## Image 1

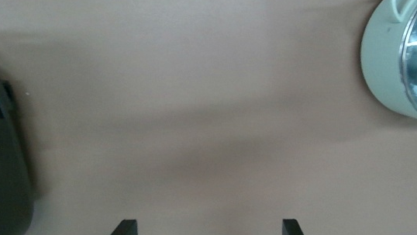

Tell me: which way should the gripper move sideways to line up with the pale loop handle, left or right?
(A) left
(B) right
(B) right
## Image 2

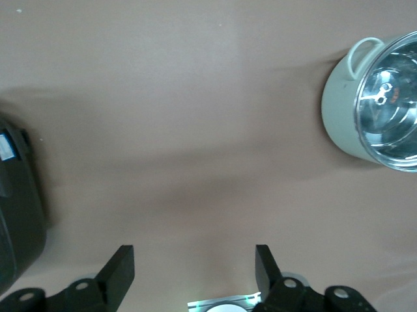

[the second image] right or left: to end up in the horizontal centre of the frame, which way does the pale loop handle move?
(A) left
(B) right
(A) left
